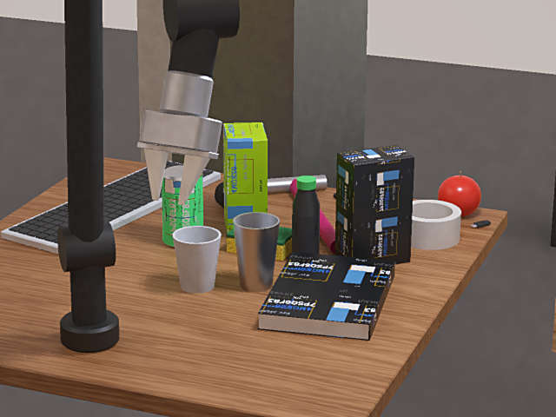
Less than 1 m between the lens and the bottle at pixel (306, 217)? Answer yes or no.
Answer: no
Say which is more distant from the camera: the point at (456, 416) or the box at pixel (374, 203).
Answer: point at (456, 416)
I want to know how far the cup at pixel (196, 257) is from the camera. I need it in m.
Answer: 2.33
